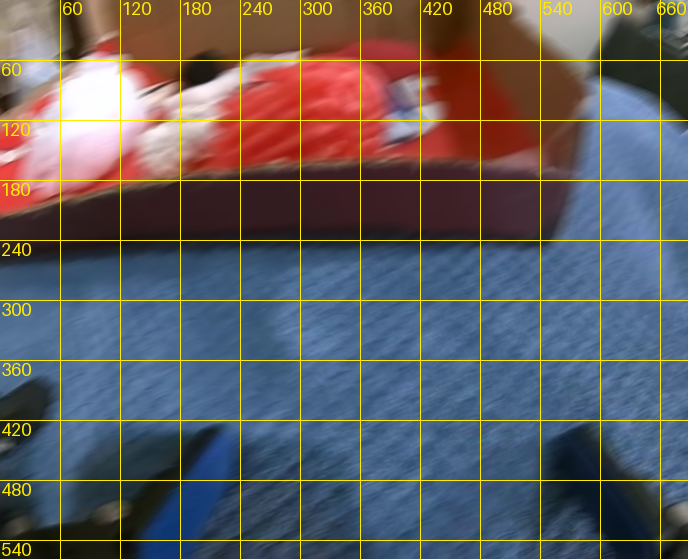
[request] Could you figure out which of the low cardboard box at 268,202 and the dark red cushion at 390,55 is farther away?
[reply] The farther one is the dark red cushion.
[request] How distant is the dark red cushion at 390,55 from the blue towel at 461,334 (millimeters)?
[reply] The distance is about 218 mm.
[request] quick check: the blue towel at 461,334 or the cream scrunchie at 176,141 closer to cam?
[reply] I'd say the blue towel.
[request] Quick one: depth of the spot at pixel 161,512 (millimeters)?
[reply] The camera is 66 mm from the spot at pixel 161,512.
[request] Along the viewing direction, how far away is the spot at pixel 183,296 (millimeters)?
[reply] 143 mm or so.
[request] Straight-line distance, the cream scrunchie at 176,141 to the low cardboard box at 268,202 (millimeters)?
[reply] About 84 mm apart.
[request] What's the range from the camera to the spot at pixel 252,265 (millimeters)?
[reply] 150 mm or so.
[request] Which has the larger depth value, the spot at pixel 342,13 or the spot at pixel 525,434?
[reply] The spot at pixel 342,13 is the more distant one.
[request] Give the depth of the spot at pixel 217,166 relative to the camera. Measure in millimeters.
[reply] I'd estimate 156 mm.
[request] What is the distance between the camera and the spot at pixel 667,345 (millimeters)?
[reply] It's about 107 mm away.
